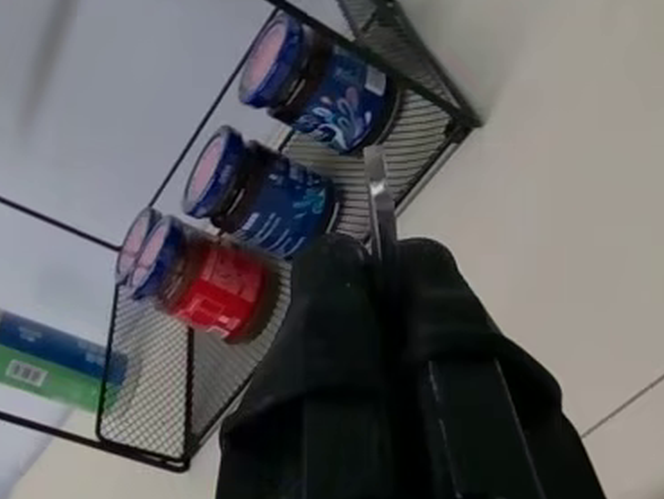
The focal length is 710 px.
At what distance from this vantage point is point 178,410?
1.636ft

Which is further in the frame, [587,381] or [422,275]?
[587,381]

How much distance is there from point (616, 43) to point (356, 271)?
9.54 inches

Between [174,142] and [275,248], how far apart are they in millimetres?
208

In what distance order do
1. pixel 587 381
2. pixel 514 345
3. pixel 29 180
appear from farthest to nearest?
pixel 29 180 > pixel 587 381 > pixel 514 345

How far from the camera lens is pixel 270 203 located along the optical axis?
15.84 inches

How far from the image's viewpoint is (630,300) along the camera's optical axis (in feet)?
0.76

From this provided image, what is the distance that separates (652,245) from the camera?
23.3 cm

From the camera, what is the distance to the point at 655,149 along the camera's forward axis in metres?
0.25

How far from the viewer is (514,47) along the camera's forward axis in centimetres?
34.3

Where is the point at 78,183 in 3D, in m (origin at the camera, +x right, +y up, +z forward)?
(-0.219, 0.056, 0.600)

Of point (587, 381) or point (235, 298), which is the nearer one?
point (587, 381)

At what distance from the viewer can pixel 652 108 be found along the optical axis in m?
0.26

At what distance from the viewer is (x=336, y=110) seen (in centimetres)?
39.6

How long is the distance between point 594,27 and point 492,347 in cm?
27.0

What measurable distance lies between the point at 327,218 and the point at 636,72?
195 millimetres

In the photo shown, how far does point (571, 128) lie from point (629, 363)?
10.5 centimetres

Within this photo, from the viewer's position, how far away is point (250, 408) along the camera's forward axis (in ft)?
0.22

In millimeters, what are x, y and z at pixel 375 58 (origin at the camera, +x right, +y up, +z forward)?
(20, 86, 317)

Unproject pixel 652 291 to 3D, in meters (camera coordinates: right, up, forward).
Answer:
(0.099, -0.013, 0.226)

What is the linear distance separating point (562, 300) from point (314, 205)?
0.19 metres

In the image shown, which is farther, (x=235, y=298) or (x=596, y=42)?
(x=235, y=298)

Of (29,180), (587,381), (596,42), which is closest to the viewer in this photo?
(587,381)
